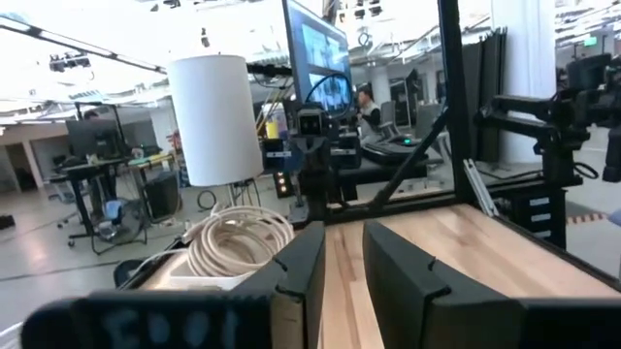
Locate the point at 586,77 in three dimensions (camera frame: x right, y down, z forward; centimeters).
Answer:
(55.0, -20.3, 62.6)

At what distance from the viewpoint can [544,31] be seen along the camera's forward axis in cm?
320.8

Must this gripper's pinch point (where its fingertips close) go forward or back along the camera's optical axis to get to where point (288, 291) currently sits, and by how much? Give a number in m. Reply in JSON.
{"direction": "back", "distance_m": 0.050}

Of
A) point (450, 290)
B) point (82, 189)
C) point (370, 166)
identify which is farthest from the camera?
point (82, 189)

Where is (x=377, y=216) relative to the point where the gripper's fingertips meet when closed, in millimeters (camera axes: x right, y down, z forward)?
(138, 69, 609)

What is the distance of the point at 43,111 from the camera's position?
4.275m

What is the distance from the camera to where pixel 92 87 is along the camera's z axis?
13.936 ft

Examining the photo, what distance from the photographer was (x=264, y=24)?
4.183 metres

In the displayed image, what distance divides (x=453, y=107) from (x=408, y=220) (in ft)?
0.924

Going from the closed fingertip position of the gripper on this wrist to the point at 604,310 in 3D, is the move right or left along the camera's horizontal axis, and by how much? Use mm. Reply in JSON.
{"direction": "right", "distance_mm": 22}

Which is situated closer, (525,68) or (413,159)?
(413,159)

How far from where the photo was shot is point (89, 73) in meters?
4.163

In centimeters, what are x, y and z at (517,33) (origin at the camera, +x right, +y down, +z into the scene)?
(219.0, -155.1, 332.9)

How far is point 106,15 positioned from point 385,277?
4324 millimetres

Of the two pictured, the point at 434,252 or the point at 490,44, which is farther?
the point at 490,44

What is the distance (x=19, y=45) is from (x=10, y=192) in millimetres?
2221

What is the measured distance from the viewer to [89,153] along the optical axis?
10.558 feet

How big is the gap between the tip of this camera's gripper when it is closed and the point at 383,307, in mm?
32

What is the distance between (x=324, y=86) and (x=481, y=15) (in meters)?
3.460

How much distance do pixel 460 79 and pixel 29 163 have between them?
5875 mm

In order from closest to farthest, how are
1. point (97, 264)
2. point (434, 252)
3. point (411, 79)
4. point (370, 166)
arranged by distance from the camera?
point (434, 252)
point (370, 166)
point (97, 264)
point (411, 79)

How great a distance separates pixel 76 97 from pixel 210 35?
2.024 m

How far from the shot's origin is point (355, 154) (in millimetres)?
613

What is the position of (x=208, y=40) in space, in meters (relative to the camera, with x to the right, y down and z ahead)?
(-1.379, -1.810, 4.099)

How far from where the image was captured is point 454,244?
53.6 centimetres

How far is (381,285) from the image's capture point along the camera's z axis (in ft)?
0.276
